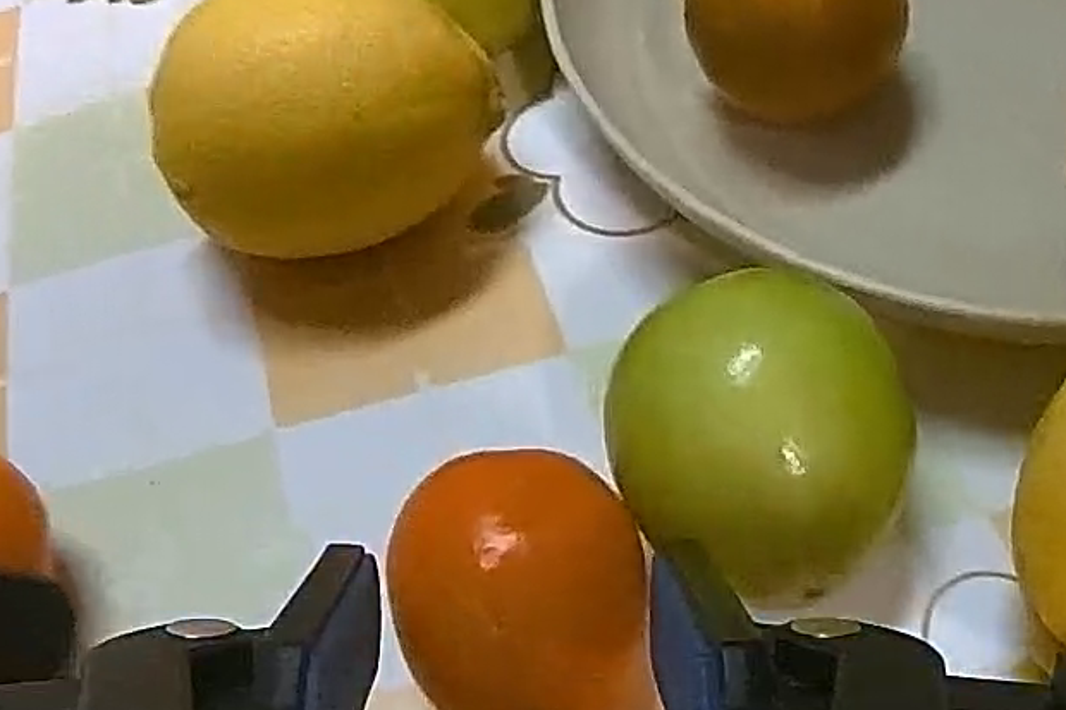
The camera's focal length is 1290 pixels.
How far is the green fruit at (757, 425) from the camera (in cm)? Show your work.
Physical size ≈ 4.7 cm
Edges: (620, 350), (898, 502)
Size in the image = √((898 - 620)² + (502 - 350)²) = 317 px
Distance = focal length × physical size / size in the image = 1290 × 4.7 / 317 = 19.1 cm
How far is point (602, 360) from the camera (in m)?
0.234
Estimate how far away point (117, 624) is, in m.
0.213
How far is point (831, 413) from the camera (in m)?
0.175
